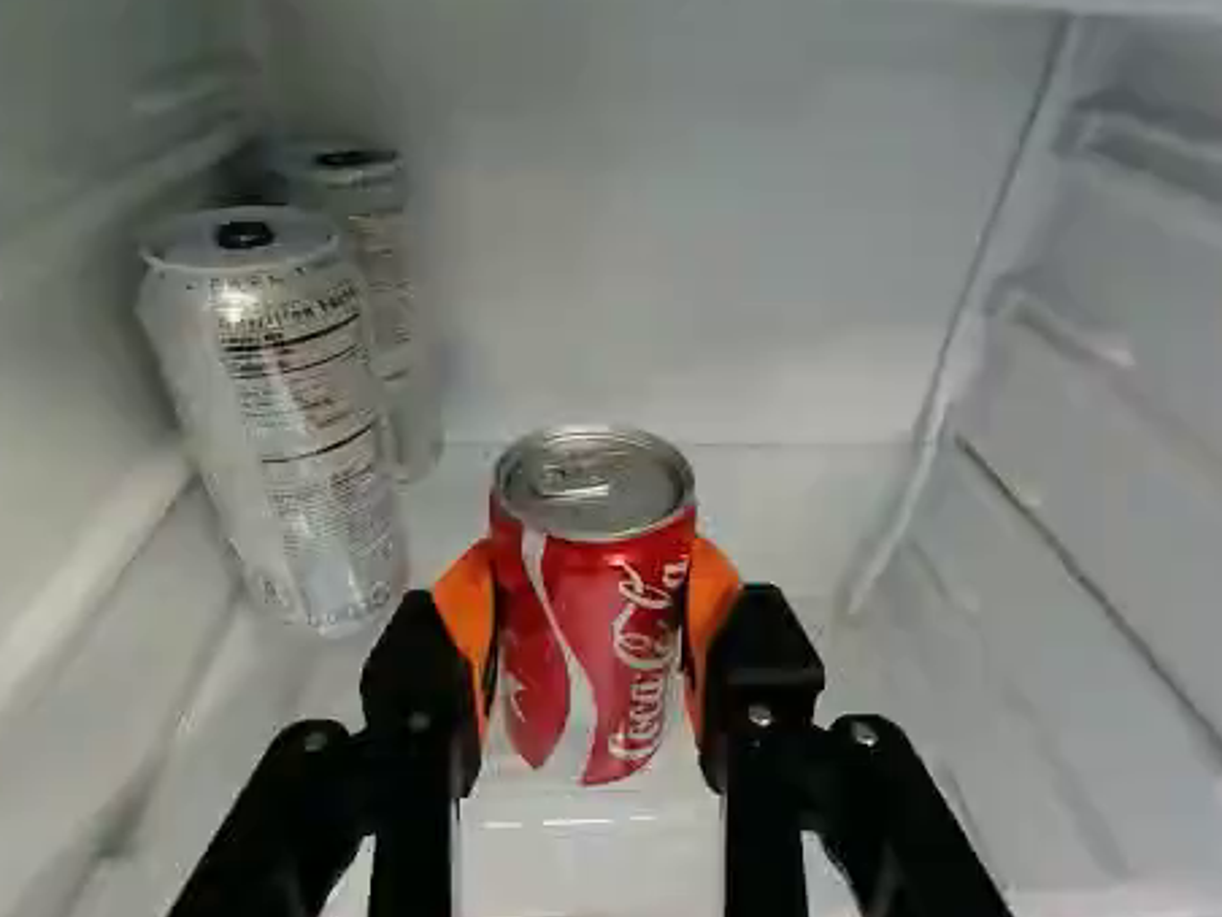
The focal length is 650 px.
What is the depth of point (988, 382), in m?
0.367
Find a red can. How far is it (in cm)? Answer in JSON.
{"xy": [593, 634], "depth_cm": 17.2}
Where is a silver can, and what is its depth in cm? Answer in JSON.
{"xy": [287, 431], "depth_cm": 20.1}
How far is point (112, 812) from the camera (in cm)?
20.2
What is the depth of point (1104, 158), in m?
0.296
